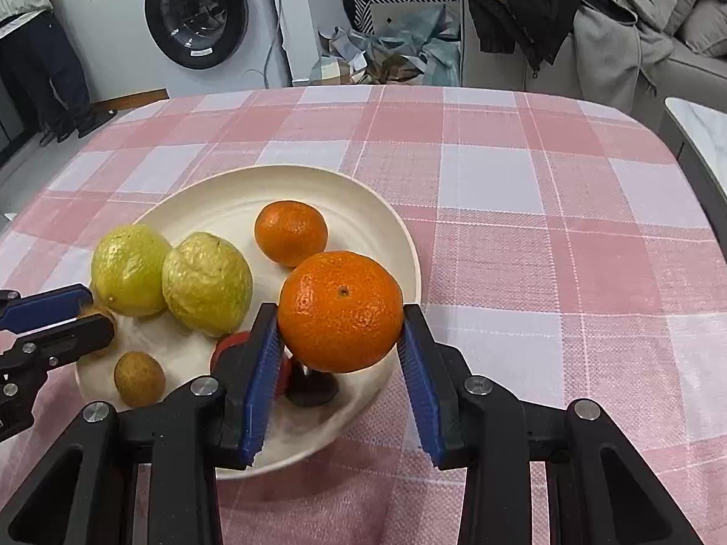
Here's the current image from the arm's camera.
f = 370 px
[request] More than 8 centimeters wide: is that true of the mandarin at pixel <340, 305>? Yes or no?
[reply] No
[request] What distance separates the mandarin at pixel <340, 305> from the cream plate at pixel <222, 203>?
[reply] Looks like 17 centimeters.
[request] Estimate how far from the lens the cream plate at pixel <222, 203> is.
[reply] Roughly 25 centimeters from the viewpoint.
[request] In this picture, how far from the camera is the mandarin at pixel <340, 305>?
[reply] Close to 10 centimeters.
